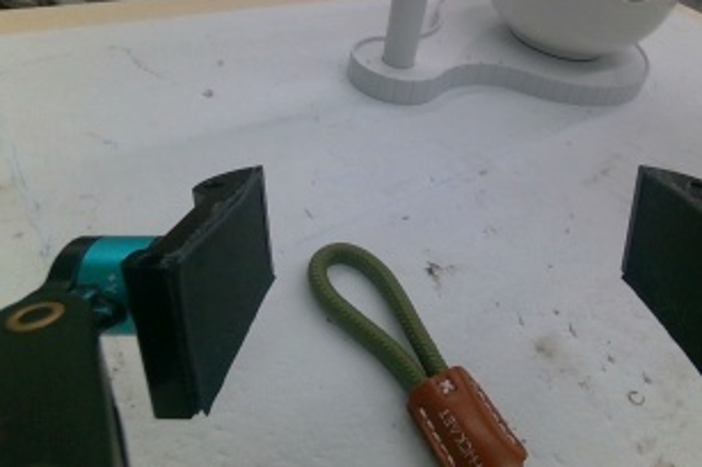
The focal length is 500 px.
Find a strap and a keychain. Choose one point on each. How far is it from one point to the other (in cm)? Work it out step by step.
Strap: at (339, 255), depth ≈ 19.1 cm
Keychain: at (469, 438), depth ≈ 13.8 cm
Difference in the image plane ≈ 6.2 cm
Depth difference = 19.1 - 13.8 = 5.3 cm
Distance = √(difference in the image plane² + depth difference²) = √(6.2² + 5.3²) = 8.2 cm
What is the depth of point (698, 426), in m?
0.170
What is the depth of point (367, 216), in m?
0.215
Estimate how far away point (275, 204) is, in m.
0.209
